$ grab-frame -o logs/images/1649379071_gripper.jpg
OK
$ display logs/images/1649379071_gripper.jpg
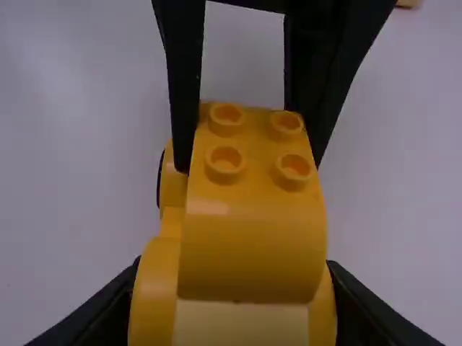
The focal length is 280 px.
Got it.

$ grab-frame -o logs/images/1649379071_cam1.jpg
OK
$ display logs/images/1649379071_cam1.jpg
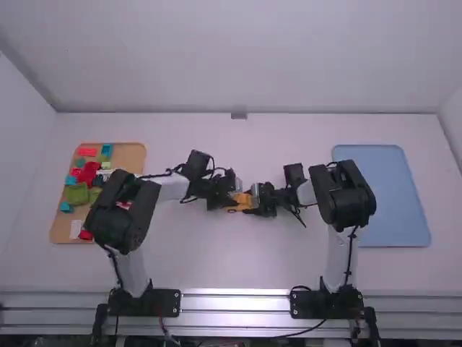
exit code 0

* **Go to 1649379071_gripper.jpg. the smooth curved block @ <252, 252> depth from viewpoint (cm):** 6.3
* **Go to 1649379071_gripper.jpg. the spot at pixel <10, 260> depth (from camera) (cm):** 10.5
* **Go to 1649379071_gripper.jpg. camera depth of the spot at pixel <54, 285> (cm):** 10.1
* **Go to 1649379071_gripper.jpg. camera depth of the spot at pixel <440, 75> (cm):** 24.7
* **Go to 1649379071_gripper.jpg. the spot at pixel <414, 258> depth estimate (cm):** 12.4
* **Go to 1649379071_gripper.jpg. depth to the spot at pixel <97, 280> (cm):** 10.4
